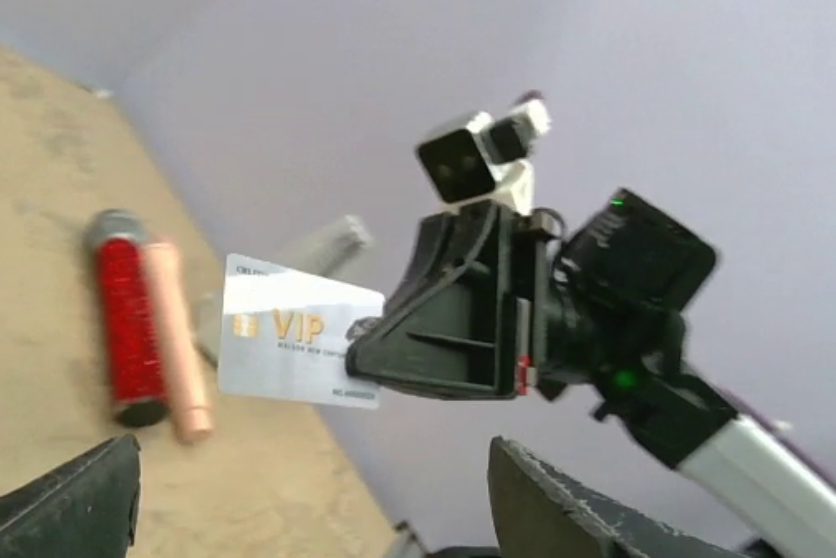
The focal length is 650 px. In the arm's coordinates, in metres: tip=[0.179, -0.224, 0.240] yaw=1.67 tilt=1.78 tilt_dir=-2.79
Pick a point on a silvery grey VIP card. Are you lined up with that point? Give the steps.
Silvery grey VIP card: at (290, 323)
Spot straight below the gripper: below the picture
Gap right in the picture ~ 0.013 m
Gap up in the picture ~ 0.119 m
Picture right, in the arm's axes = (cos(yaw), sin(yaw)) = (cos(1.67), sin(1.67)) = (-0.099, 0.995)
Picture up, in the arm's axes = (-sin(yaw), cos(yaw)) = (-0.995, -0.099)
Move = gap right * picture right + gap up * picture up = 0.013 * (-0.099, 0.995) + 0.119 * (-0.995, -0.099) = (-0.120, 0.001) m
Target = tip + move = (0.179, -0.224) + (-0.120, 0.001) = (0.059, -0.223) m
Distance to move = sqrt((-0.120)**2 + 0.001**2) = 0.120 m
Lined up (within 0.02 m)? 0.120 >= 0.02, so no
